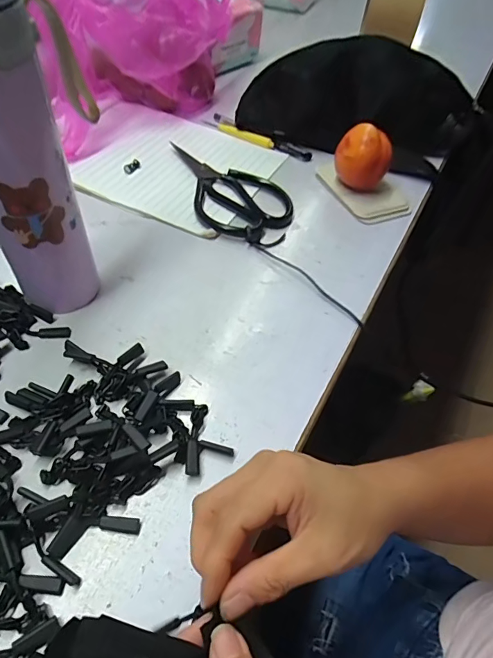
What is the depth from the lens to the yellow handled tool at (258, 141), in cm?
51.7
